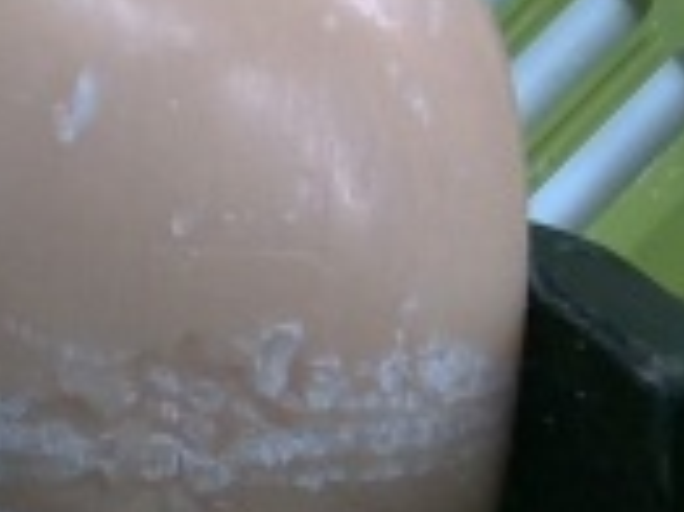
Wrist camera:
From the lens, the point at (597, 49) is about 19.0 cm away.
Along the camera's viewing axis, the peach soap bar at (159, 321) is 7.4 cm out.
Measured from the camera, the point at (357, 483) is 8.1 cm away.
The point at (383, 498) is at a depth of 8.2 cm.
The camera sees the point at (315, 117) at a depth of 7.6 cm.
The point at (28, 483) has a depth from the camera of 7.4 cm.
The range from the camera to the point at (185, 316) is 7.4 cm.
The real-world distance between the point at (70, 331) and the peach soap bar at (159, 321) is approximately 0.6 cm.
